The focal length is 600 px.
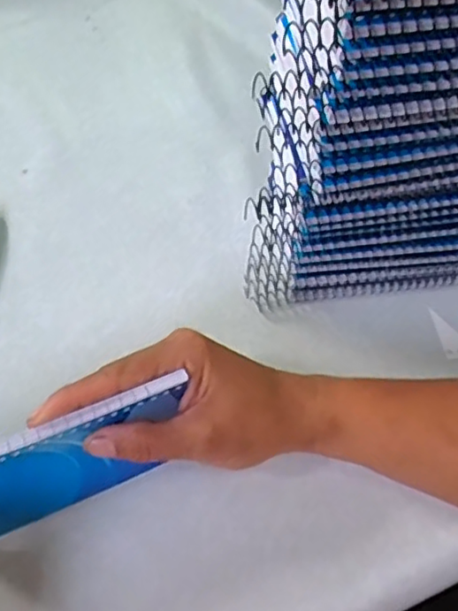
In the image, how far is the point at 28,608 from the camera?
1.035 feet

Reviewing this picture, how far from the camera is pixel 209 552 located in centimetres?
32.8

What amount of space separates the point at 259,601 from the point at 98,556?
8.3cm

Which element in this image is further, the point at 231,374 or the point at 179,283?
the point at 179,283

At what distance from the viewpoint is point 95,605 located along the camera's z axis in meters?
0.316

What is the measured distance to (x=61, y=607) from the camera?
12.42 inches

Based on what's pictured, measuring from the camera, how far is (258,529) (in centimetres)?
33.4

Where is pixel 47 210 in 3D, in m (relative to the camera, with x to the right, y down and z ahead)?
(-0.131, -0.069, 0.426)

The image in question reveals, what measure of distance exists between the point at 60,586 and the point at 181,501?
0.069m

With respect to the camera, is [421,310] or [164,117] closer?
[421,310]

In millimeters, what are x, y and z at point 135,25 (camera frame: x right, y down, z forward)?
(-87, -260, 524)

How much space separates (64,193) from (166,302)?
0.388ft

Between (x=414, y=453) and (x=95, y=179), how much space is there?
285 mm

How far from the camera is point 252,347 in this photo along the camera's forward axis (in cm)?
39.2

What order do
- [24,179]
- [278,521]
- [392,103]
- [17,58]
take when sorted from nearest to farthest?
1. [392,103]
2. [278,521]
3. [24,179]
4. [17,58]

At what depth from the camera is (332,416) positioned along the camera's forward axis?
31.5 cm

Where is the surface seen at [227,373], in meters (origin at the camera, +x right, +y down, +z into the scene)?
(-0.001, 0.032, 0.304)

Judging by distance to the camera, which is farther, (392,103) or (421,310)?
(421,310)

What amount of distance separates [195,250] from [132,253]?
4.4 centimetres

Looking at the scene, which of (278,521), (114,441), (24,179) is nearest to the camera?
(114,441)

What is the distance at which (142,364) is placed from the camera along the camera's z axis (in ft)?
0.955

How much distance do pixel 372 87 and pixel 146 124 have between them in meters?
0.263

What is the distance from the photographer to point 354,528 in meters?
0.336
